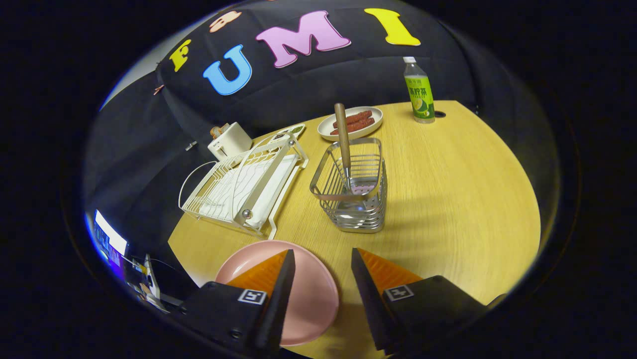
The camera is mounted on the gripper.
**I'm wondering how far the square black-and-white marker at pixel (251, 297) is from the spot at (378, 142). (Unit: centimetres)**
21.2 cm

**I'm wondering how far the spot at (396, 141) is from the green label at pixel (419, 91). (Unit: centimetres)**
16.2 cm

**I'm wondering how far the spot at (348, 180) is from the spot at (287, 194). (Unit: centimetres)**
15.7 cm

